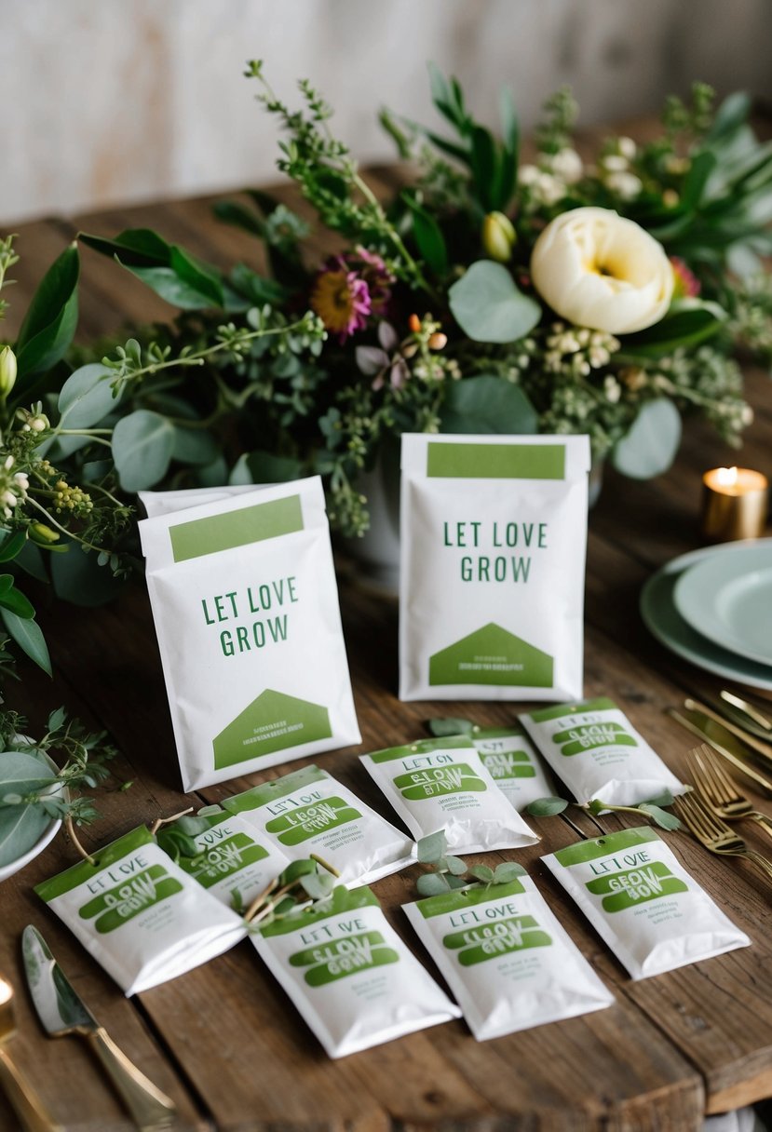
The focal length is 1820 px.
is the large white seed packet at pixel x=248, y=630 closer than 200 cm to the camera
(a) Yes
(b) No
(a)
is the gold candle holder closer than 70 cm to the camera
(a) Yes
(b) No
(b)
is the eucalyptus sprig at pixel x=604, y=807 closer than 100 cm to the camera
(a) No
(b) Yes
(b)
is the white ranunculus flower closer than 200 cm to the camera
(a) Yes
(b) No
(a)
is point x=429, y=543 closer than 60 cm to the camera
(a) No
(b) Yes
(a)
